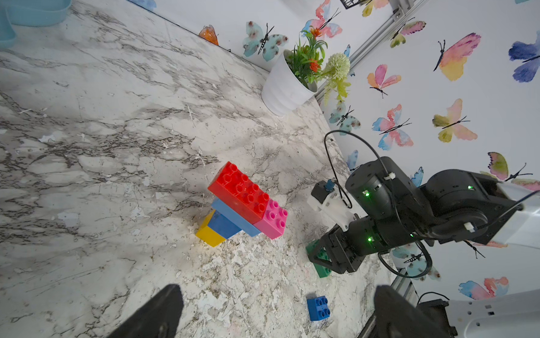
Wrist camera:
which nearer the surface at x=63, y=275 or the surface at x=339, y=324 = The surface at x=63, y=275.
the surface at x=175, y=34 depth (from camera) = 46.6 cm.
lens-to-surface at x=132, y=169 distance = 27.6 cm.
